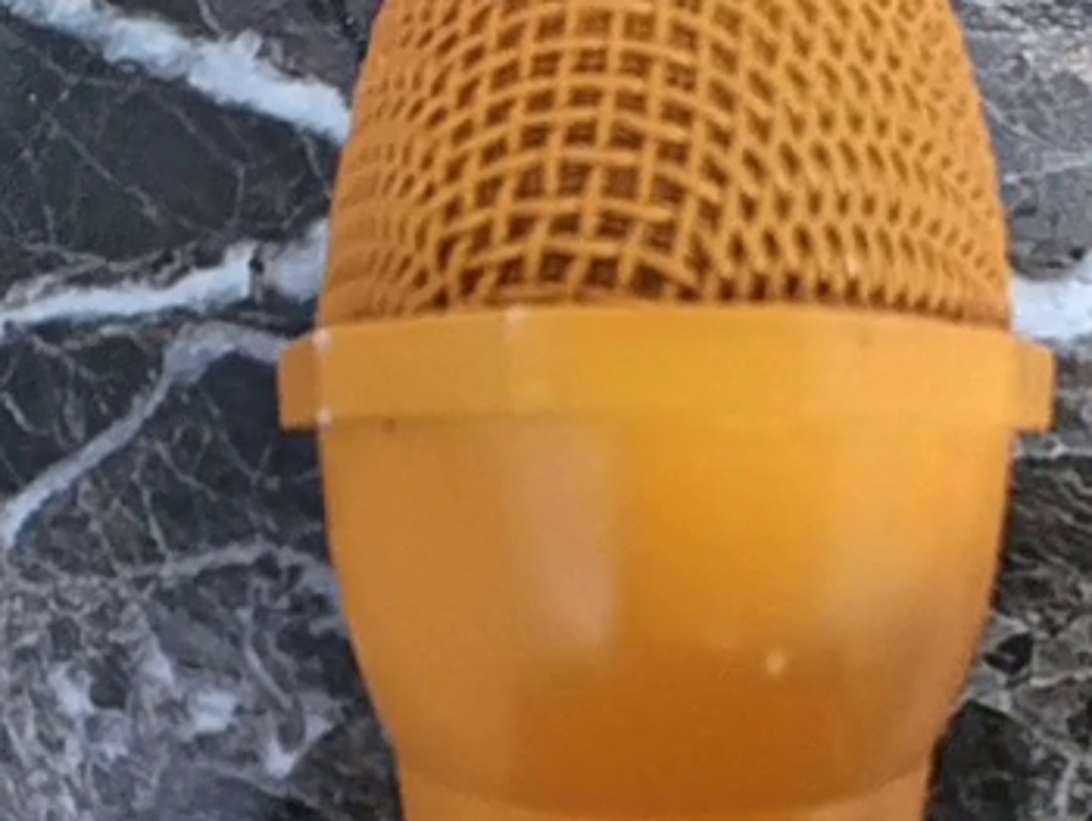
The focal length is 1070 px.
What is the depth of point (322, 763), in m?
0.096
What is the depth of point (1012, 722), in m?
0.101
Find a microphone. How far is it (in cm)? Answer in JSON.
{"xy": [663, 379], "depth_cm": 5.0}
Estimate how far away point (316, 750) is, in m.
0.096
